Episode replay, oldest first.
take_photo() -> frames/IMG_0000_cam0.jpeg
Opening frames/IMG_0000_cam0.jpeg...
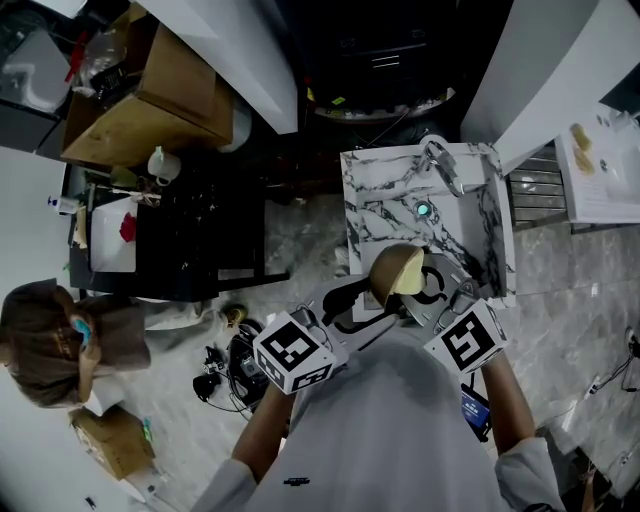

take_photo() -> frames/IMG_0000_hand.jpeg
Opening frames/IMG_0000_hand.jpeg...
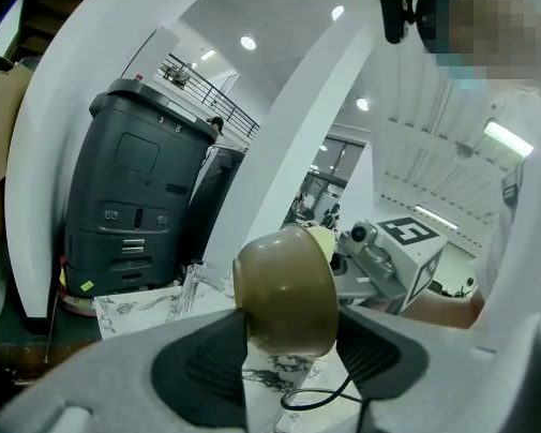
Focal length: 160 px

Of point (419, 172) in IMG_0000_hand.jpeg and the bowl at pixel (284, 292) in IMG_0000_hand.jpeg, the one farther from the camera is point (419, 172) in IMG_0000_hand.jpeg.
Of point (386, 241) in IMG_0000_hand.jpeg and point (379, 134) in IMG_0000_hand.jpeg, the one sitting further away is point (379, 134) in IMG_0000_hand.jpeg.
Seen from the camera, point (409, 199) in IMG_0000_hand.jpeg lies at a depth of 371.4 centimetres.
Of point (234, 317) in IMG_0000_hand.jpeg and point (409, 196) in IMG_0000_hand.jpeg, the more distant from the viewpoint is point (409, 196) in IMG_0000_hand.jpeg.
